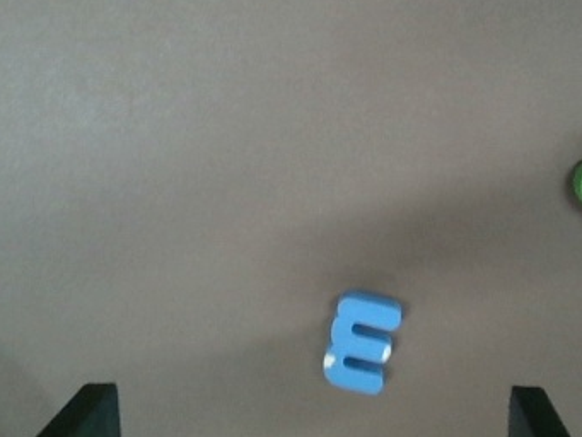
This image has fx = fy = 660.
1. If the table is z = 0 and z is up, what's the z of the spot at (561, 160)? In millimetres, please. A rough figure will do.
It's 0 mm up.
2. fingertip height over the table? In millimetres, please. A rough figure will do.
I'd estimate 90 mm.
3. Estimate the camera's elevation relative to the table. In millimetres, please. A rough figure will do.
The camera is at 236 mm.
